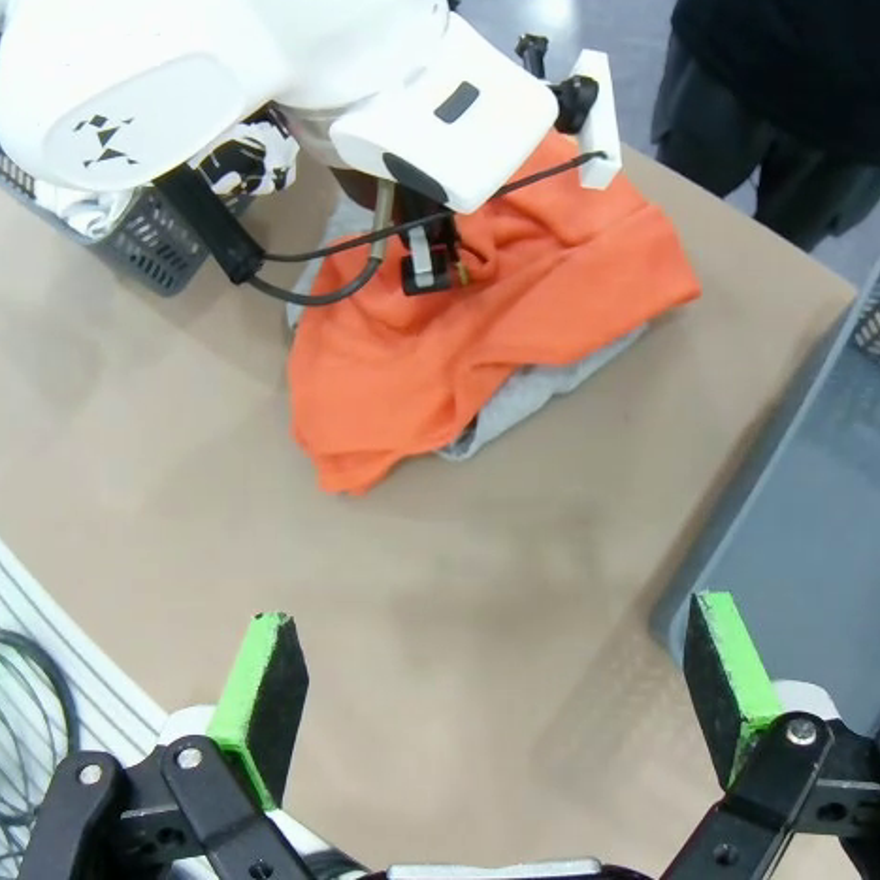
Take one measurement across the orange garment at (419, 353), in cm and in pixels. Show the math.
Real size ≈ 29.4 cm
Edge pixels: (294, 435), (651, 203)
Size in the image = √((651 − 294)² + (435 − 203)²) = 426 px
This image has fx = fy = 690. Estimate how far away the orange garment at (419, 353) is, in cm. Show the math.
Depth = focal length × real size / size in the image = 690 × 29.4 / 426 = 47.6 cm
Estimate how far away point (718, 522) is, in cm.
42.3
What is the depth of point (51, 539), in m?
0.479
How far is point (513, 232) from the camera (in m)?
0.483
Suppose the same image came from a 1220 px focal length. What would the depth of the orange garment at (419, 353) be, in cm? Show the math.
Depth = focal length × real size / size in the image = 1220 × 29.4 / 426 = 84.2 cm
